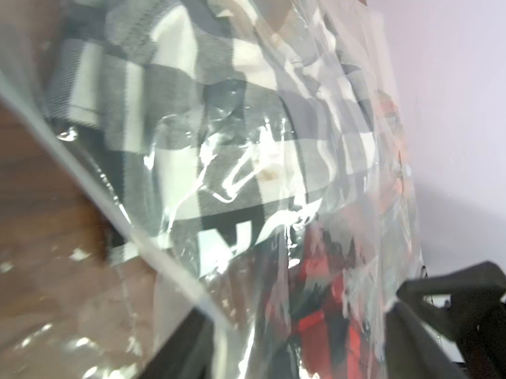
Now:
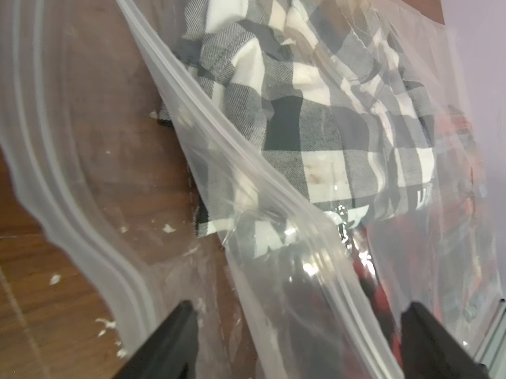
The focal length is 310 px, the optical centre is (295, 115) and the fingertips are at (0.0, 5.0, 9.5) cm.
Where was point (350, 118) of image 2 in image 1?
[299, 104]
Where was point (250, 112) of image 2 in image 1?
[181, 101]
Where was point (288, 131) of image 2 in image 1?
[232, 121]
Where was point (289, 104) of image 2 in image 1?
[230, 89]
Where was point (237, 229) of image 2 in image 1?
[175, 244]
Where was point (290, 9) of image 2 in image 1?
out of view
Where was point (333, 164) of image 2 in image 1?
[285, 157]
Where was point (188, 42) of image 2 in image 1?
[84, 9]
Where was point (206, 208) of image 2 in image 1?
[117, 227]
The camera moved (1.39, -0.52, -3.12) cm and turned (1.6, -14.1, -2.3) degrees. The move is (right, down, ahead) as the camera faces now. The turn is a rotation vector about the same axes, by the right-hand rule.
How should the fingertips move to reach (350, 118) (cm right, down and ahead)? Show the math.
In image 1: (299, 104)
Lens distortion: small
With the camera's turn undone = (299, 104) rotated by (-1.6, 14.1, 2.3) degrees = (377, 114)
Shift in x = 377 - 350 = 27 px
Pixels from centre = 377 - 295 = 82 px
Depth = (focal length · move right - pixels from centre · move ahead) / shift = (310 · 1.39 - 82 · (-3.12)) / 27 = (430.9 - (-255.84)) / 27 = 686.74 / 27 = 25.4 cm
Right of the camera = (x - centre x) · depth / focal length = (350 - 295) · 25.4 / 310 = 4.5 cm
Down from the camera = (y - centre y) · depth / focal length = (118 - 115) · 25.4 / 310 = 0.2 cm
From the fingertips = (right, down, depth) - fingertips = (4.5, 0.2, 25.4) - (0.0, 5.0, 9.5) = (4.5, -4.8, 15.9) cm
Would closing now pinch that exact spot? no
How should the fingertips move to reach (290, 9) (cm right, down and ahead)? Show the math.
In image 1: out of view, so can't triangulate
Depth by eye ≈ 24.6 cm
Right of the camera ≈ -0.4 cm
Down from the camera ≈ -7.9 cm
From the fingertips = (right, down, depth) - fingertips = (-0.4, -7.9, 24.6) - (0.0, 5.0, 9.5) = (-0.4, -12.9, 15.1) cm
Would closing now pinch that exact spot? no
